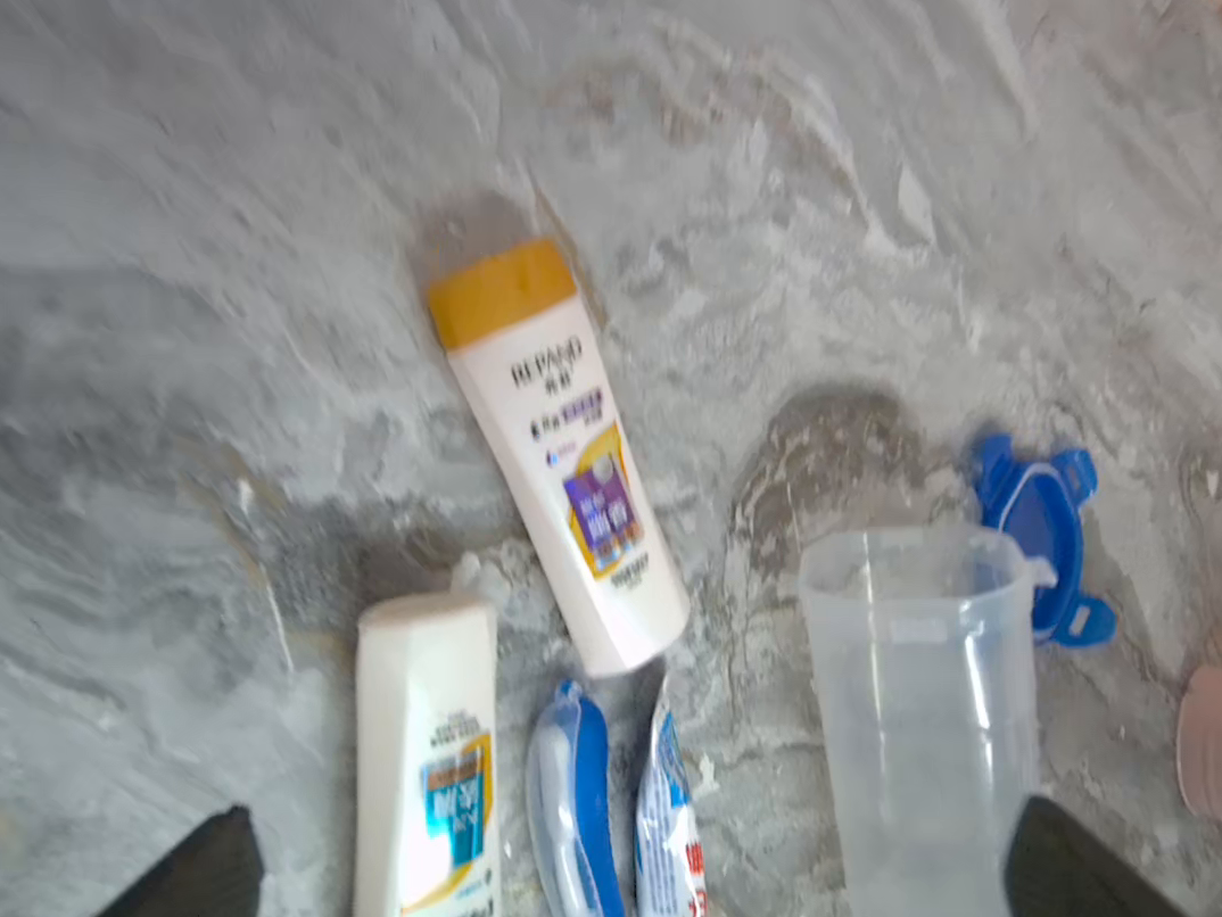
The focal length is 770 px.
**Before the grasp: does the container seen at x=515, y=329 fit within a 3in grip aperture? Return a boolean.**
true

**What is the longest measurement of the container seen at x=515, y=329, in inches?**
4.6in, roughly.

**How far into the scene is the container seen at x=515, y=329, counting from the camera, in inches?**
8.0in from the camera.

